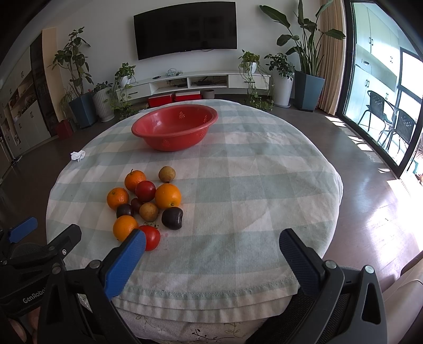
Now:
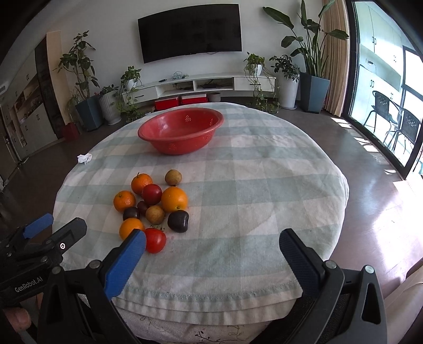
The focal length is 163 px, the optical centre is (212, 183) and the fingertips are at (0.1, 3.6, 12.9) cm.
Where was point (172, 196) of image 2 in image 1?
[166, 193]
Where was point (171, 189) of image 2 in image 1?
[165, 186]
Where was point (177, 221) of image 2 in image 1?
[171, 218]
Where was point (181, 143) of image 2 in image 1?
[175, 140]
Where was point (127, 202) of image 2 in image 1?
[120, 199]
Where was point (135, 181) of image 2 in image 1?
[128, 177]
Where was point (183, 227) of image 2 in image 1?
[178, 224]
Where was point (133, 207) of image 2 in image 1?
[126, 204]
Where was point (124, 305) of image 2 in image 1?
[120, 304]
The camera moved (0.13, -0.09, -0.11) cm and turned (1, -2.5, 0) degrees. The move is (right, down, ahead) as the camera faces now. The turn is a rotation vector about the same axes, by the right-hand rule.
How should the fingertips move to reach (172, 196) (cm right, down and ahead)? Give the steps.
Same point in image 1: (166, 193)
Lens distortion: small
Without the rotation = (166, 193) rotated by (-1, 2.5, 0) degrees = (174, 196)
Disparity in x = 174 − 172 = 2 px, too small to triangulate
Depth ≈ 20.7 cm
Right of the camera = (x − centre x) × depth / focal length = (172 − 212) × 20.7 / 163 = -5.1 cm
Down from the camera = (y − centre y) × depth / focal length = (196 − 183) × 20.7 / 163 = 1.7 cm
Offset = (right, down, depth) − fingertips = (-5.1, 1.7, 20.7) − (0.1, 3.6, 12.9) = (-5.2, -1.9, 7.8) cm
Between the fingers? no
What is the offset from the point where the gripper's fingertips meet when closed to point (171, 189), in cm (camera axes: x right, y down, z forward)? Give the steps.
Same point in image 1: (165, 186)
Lens distortion: small
Without the rotation = (165, 186) rotated by (-1, 2.5, 0) degrees = (173, 189)
Disparity in x = 173 − 171 = 2 px, too small to triangulate
Depth ≈ 21.4 cm
Right of the camera = (x − centre x) × depth / focal length = (171 − 212) × 21.4 / 163 = -5.4 cm
Down from the camera = (y − centre y) × depth / focal length = (189 − 183) × 21.4 / 163 = 0.8 cm
Offset = (right, down, depth) − fingertips = (-5.4, 0.8, 21.4) − (0.1, 3.6, 12.9) = (-5.5, -2.8, 8.5) cm
Between the fingers? no
